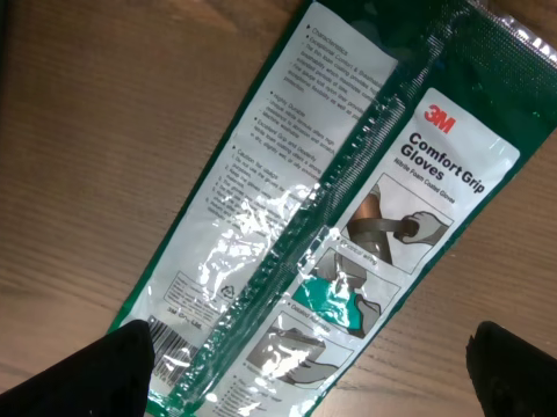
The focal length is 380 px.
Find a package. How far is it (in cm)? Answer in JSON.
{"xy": [412, 94], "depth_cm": 19.0}
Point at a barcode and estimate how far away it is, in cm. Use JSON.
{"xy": [174, 351], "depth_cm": 24.0}
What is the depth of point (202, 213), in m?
0.215
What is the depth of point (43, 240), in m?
0.225
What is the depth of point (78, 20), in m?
0.190
